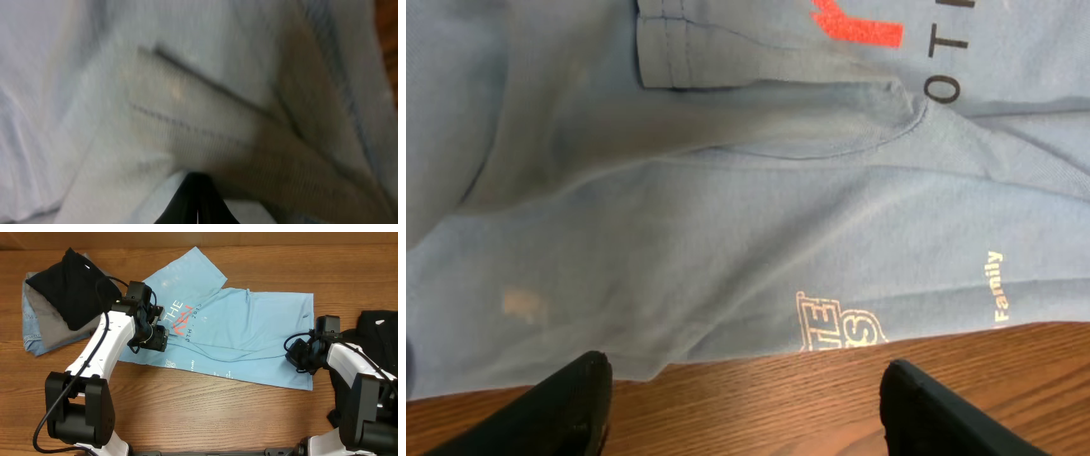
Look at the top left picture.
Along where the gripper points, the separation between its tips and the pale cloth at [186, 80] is 0.007 meters.
